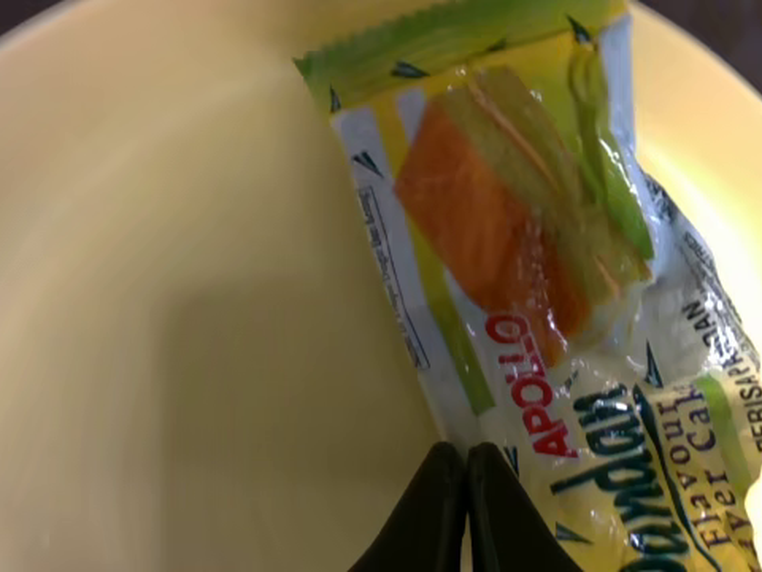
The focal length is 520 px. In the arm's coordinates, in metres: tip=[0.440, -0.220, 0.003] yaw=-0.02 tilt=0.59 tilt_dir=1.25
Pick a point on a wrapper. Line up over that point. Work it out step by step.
Wrapper: pixel (584, 356)
Where the gripper would land: (454, 469)
Error right in the image ≈ 0.020 m
Error up in the image ≈ 0.021 m
Image right, in the arm's axes = (cos(yaw), sin(yaw)) = (cos(-0.02), sin(-0.02)) = (1.000, -0.020)
Image up, in the arm's axes = (-sin(yaw), cos(yaw)) = (0.020, 1.000)
Move = error right * image right + error up * image up = 0.020 * (1.000, -0.020) + 0.021 * (0.020, 1.000) = (0.020, 0.021) m
Target = tip + move = (0.440, -0.220) + (0.020, 0.021) = (0.460, -0.199) m
Distance to move = sqrt(0.020^2 + 0.021^2) = 0.029 m
Lined up before moving (within 0.02 m)? 0.029 >= 0.02, so no
